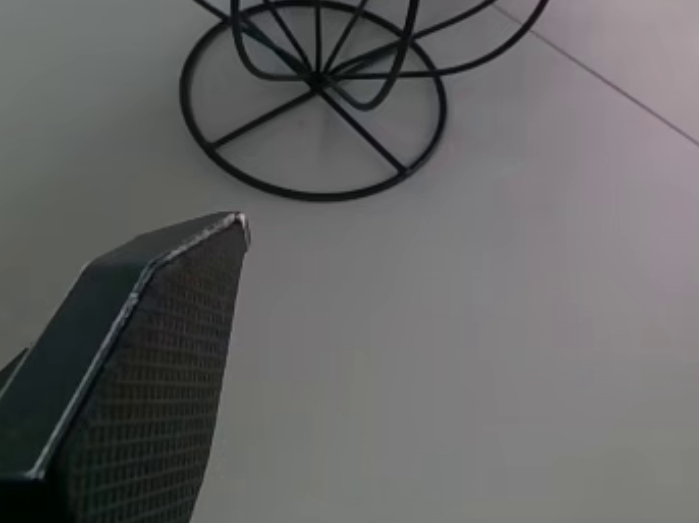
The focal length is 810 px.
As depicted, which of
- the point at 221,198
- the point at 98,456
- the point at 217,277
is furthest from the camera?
the point at 221,198

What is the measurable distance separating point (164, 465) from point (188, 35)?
0.980 feet

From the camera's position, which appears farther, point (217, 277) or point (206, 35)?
point (206, 35)

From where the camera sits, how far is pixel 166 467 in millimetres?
78

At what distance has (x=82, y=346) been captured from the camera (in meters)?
0.07

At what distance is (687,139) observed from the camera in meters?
0.35

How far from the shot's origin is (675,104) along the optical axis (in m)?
0.36

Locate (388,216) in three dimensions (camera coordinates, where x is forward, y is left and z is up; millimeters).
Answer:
(307, -15, 17)

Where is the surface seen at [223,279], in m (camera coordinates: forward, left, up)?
(0.096, 0.015, -0.002)

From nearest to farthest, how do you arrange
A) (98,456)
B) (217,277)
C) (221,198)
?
(98,456), (217,277), (221,198)

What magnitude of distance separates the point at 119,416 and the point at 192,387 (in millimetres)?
16

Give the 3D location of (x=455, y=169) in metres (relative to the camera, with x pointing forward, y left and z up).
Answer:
(0.321, -0.043, 0.037)

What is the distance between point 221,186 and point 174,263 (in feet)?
0.77

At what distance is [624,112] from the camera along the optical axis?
351mm

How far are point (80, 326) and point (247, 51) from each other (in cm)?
29.1

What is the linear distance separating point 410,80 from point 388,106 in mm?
20

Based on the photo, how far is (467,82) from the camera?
34.9 cm

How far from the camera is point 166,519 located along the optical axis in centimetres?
7.7

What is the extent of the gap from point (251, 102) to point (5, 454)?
284 millimetres

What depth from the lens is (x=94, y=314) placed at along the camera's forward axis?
0.07 metres

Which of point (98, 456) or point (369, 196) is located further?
point (369, 196)

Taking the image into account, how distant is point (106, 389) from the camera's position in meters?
0.07
